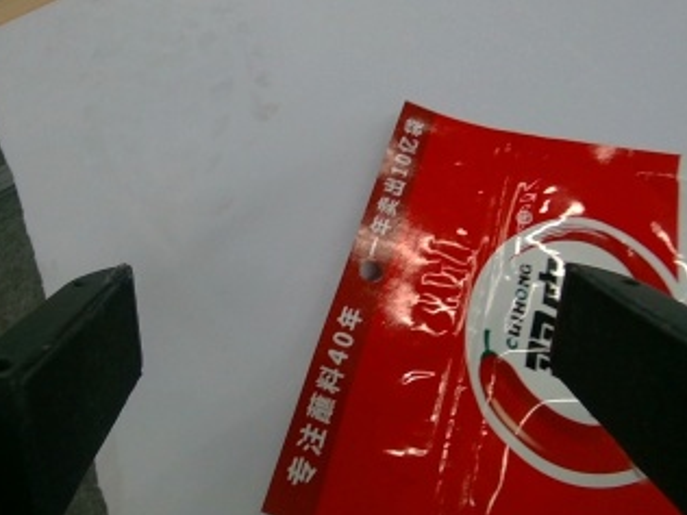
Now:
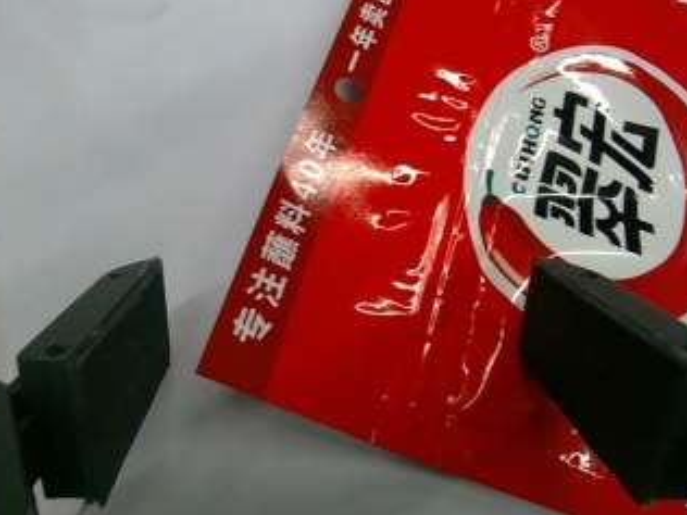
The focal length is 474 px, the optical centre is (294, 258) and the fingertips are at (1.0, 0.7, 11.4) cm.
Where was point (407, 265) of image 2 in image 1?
[423, 414]
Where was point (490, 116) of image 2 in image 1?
[484, 283]
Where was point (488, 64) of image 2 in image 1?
[483, 237]
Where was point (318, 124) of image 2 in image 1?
[348, 301]
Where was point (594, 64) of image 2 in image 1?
[571, 232]
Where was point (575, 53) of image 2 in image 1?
[554, 223]
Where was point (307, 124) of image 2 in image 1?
[339, 301]
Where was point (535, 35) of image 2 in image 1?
[522, 210]
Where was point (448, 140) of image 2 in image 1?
[452, 304]
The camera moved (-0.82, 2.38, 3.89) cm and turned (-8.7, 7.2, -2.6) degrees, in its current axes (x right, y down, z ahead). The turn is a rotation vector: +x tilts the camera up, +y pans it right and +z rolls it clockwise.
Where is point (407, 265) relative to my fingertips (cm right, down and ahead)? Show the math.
Same point in image 1: (423, 414)
Lens distortion: small
Without the rotation = (423, 414) rotated by (8.7, -7.2, 2.6) degrees = (352, 339)
Disparity in y = 339 - 265 = 74 px
Pixels from centre = 339 - 258 = 81 px
Depth = (focal length * move down - pixels from centre * move ahead) / disparity = (474 * 2.38 - 81 * 3.89) / 74 = (1128.12 - 315.09) / 74 = 813.03 / 74 = 11.0 cm
Right of the camera = (x - centre x) * depth / focal length = (407 - 294) * 11.0 / 474 = 2.6 cm
Down from the camera = (y - centre y) * depth / focal length = (265 - 258) * 11.0 / 474 = 0.2 cm
From the fingertips = (right, down, depth) - fingertips = (2.6, 0.2, 11.0) - (1.0, 0.7, 11.4) = (1.6, -0.5, -0.4) cm
Between the fingers? yes
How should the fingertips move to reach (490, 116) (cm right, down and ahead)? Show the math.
Same point in image 1: (484, 283)
Lens distortion: small
Without the rotation = (484, 283) rotated by (8.7, -7.2, 2.6) degrees = (418, 218)
Disparity in y = 218 - 116 = 102 px
Pixels from centre = 218 - 258 = -40 px
Depth = (focal length * move down - pixels from centre * move ahead) / disparity = (474 * 2.38 - (-40) * 3.89) / 102 = (1128.12 - (-155.6)) / 102 = 1283.72 / 102 = 12.6 cm
Right of the camera = (x - centre x) * depth / focal length = (490 - 294) * 12.6 / 474 = 5.2 cm
Down from the camera = (y - centre y) * depth / focal length = (116 - 258) * 12.6 / 474 = -3.8 cm
From the fingertips = (right, down, depth) - fingertips = (5.2, -3.8, 12.6) - (1.0, 0.7, 11.4) = (4.2, -4.5, 1.2) cm
Between the fingers? no
